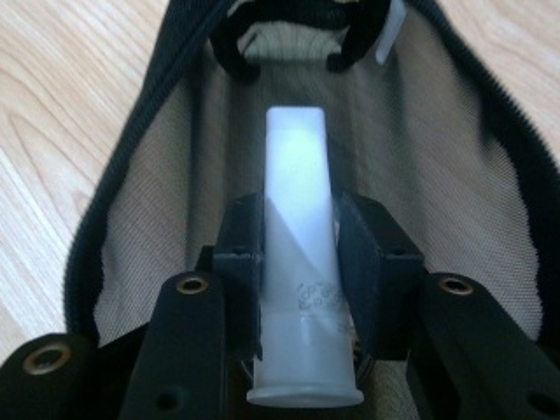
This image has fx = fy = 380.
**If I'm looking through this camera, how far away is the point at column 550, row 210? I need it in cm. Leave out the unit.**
14.8

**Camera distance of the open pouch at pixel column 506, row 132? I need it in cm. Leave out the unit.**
16.0

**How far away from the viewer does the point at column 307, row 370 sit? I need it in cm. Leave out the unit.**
8.2

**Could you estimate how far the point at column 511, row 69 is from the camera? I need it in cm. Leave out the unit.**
16.9

